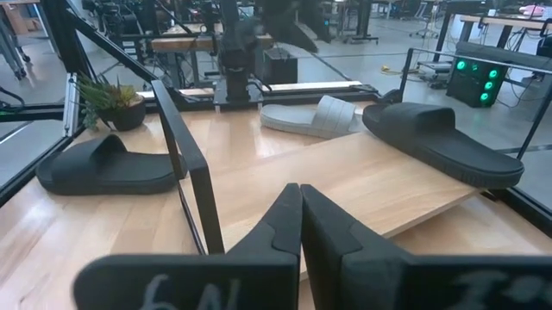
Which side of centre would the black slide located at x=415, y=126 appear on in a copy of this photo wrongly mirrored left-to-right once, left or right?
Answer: left
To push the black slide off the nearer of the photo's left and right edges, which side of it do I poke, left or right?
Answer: left
